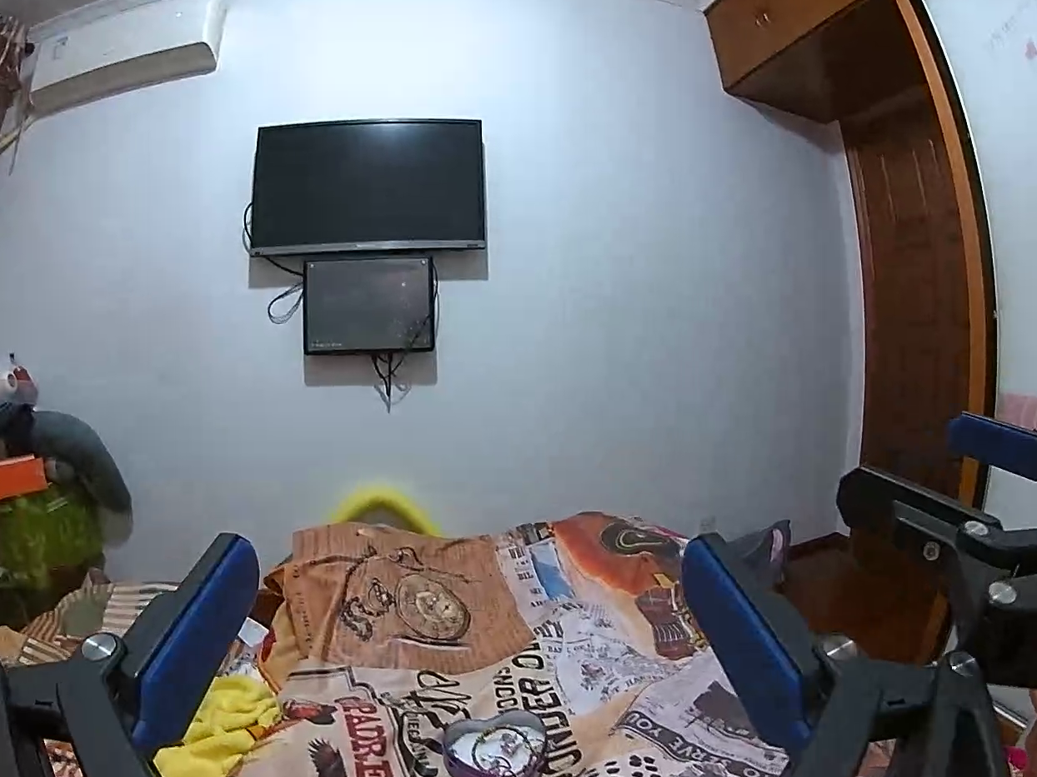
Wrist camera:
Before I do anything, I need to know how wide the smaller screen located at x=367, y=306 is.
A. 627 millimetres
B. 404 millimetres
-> B
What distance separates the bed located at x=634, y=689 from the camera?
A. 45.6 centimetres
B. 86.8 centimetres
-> A
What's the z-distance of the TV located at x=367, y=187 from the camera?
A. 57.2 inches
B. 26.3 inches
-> A
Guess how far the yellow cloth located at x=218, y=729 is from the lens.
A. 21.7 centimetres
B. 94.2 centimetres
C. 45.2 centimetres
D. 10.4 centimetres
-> C
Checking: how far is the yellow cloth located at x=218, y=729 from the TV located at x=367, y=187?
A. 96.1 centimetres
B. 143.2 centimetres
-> B
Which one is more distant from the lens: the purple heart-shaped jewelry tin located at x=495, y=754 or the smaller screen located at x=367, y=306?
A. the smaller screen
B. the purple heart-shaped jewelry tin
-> A
